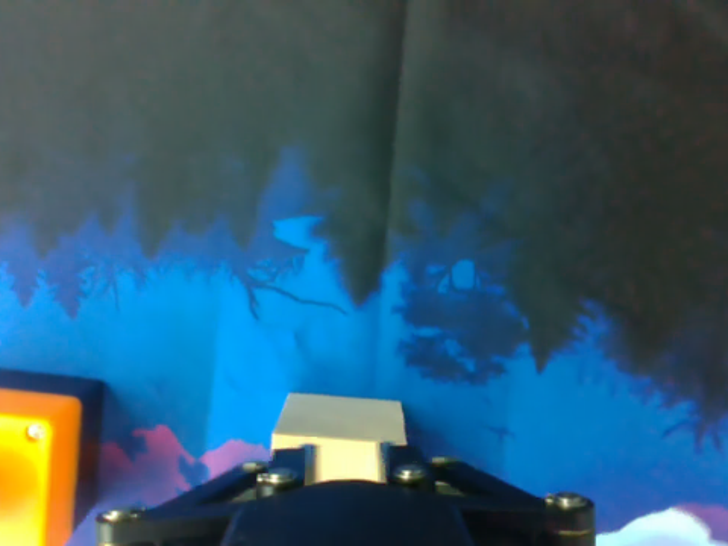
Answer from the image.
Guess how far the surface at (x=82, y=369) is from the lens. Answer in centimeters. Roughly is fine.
35 centimeters
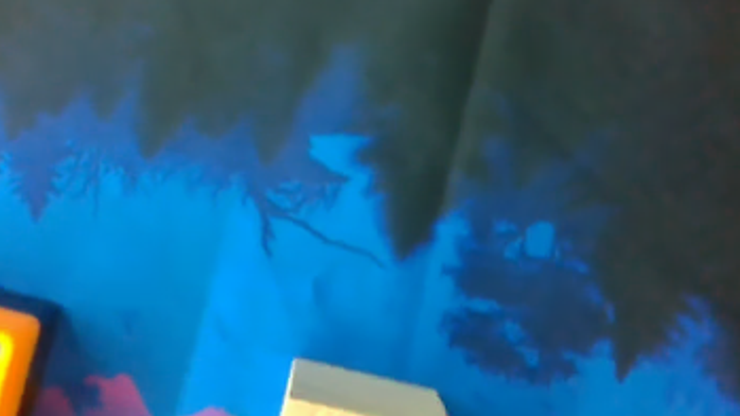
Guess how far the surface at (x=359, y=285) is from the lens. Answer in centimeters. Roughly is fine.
38 centimeters
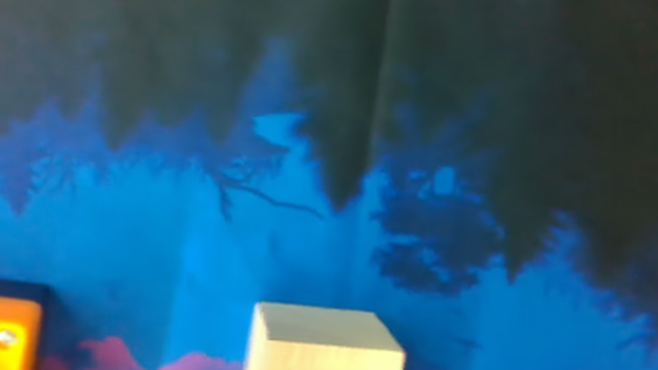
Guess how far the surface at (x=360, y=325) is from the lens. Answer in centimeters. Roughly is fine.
37 centimeters
